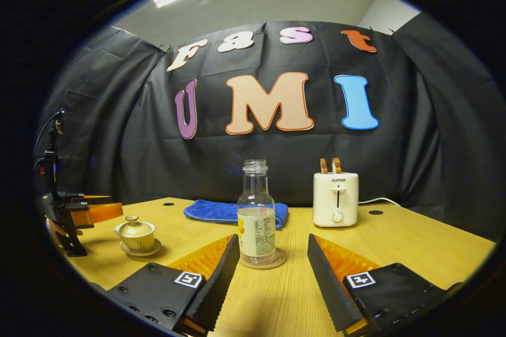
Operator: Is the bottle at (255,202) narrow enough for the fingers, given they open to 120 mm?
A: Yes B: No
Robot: A: Yes
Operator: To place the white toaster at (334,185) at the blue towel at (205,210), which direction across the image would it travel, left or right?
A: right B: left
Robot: B: left
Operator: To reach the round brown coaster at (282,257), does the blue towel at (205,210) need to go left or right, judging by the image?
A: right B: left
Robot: A: right
